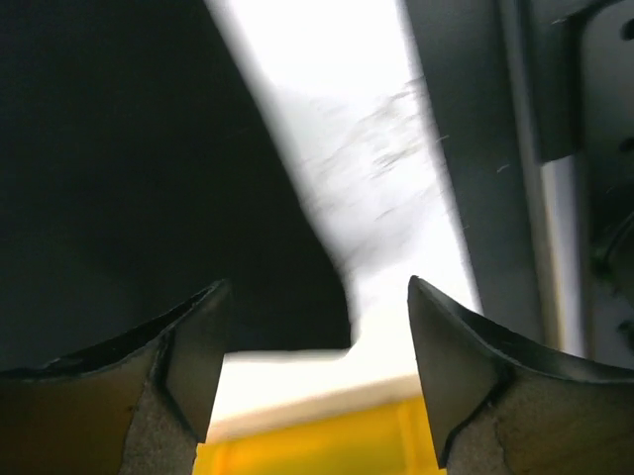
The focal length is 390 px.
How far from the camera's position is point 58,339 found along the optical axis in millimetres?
220

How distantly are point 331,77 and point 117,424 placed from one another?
0.12 metres

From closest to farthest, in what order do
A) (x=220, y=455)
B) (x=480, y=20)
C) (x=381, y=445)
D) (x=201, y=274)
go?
1. (x=480, y=20)
2. (x=201, y=274)
3. (x=381, y=445)
4. (x=220, y=455)

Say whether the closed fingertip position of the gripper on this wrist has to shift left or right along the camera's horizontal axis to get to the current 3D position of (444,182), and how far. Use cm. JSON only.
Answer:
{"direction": "right", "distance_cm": 5.3}

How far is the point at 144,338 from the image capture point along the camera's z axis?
89 mm

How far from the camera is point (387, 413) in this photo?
24.1cm

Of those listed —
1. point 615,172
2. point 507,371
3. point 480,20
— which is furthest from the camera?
point 615,172

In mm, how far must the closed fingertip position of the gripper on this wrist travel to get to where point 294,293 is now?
49

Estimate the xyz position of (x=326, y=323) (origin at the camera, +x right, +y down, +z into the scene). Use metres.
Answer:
(0.002, 0.046, 0.210)

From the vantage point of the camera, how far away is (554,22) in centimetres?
12.7

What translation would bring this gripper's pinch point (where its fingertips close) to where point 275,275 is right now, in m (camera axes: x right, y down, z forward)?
(-0.021, -0.001, 0.039)

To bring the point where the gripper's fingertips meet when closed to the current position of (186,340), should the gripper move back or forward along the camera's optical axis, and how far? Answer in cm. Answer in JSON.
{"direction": "back", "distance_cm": 4.9}

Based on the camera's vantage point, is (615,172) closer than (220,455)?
Yes

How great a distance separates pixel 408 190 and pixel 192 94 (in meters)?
0.09

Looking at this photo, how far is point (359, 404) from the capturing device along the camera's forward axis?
0.25 metres

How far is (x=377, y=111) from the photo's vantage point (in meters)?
0.15

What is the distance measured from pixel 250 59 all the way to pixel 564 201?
0.14 metres

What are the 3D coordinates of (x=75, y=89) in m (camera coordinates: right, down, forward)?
(-0.091, -0.055, 0.142)

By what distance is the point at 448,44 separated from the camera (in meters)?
0.13

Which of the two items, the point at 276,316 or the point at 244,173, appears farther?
the point at 276,316

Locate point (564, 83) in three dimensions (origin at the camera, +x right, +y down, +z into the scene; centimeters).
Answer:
(8.6, -5.6, 13.7)

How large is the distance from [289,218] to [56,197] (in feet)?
0.33

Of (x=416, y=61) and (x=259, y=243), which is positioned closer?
(x=416, y=61)

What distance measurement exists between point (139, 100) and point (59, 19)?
33 mm

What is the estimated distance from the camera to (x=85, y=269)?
0.19 metres

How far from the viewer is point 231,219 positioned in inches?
6.72

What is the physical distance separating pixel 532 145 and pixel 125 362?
15.5 centimetres
